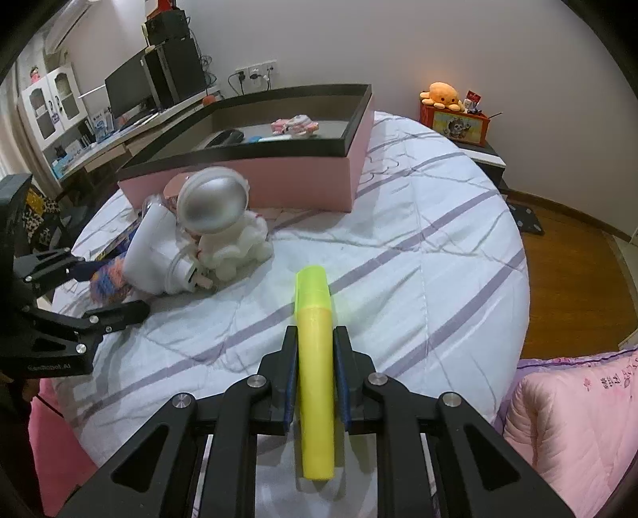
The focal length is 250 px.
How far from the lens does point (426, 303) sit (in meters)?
0.124

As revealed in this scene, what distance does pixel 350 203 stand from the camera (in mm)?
174

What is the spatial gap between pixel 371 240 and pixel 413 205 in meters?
0.053

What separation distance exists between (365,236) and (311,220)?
4.2cm

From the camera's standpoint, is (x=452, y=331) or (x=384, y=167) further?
(x=384, y=167)

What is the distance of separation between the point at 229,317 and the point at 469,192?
216mm

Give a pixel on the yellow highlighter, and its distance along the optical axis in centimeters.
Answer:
(316,359), 9.5 centimeters

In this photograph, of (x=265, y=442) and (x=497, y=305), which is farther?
(x=497, y=305)

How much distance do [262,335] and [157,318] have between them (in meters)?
0.080

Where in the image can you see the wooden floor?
[574, 279]

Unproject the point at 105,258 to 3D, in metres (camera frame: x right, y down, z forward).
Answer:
(-0.199, -0.013, 0.171)

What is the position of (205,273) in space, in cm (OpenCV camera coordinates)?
(-7.2, 0.0, 15.1)

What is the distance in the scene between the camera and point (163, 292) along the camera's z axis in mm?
154

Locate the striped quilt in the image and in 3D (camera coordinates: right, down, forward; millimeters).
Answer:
(419,255), at (66, -11, 145)

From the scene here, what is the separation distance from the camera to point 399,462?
43mm

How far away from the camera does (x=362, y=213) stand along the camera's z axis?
17.5 centimetres

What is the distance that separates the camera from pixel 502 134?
0.921 metres

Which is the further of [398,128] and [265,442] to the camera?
[398,128]

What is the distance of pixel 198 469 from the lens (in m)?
0.051

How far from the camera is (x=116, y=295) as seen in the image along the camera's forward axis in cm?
13.9
